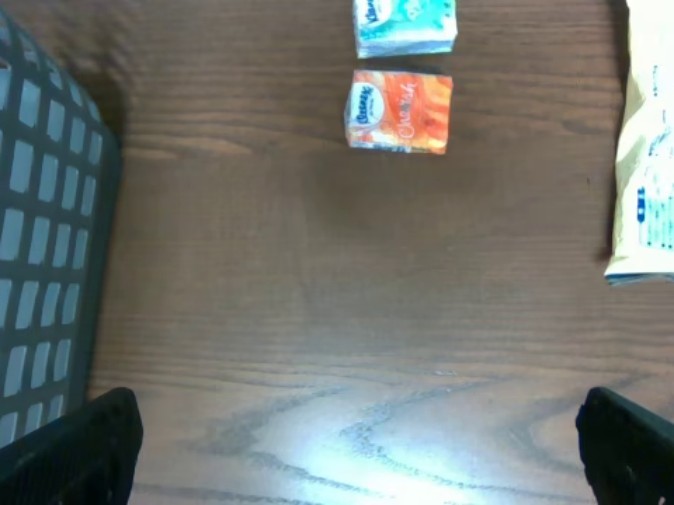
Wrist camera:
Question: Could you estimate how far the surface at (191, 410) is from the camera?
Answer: 341 millimetres

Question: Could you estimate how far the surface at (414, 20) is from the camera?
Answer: 331 millimetres

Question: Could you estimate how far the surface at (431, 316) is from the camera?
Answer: 334 millimetres

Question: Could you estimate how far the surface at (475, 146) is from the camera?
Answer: 345 millimetres

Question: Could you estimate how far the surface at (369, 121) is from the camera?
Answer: 327 millimetres

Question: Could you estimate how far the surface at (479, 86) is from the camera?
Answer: 351 millimetres

